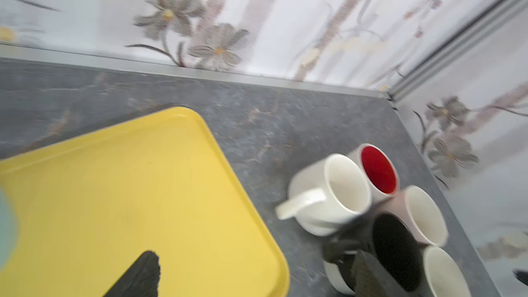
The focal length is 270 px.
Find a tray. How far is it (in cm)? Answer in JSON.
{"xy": [136, 187], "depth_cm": 31.2}
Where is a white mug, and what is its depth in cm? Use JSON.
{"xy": [329, 194], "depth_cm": 34.6}
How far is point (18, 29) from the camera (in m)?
0.341
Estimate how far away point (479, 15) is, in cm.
65.4
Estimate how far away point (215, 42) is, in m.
0.464
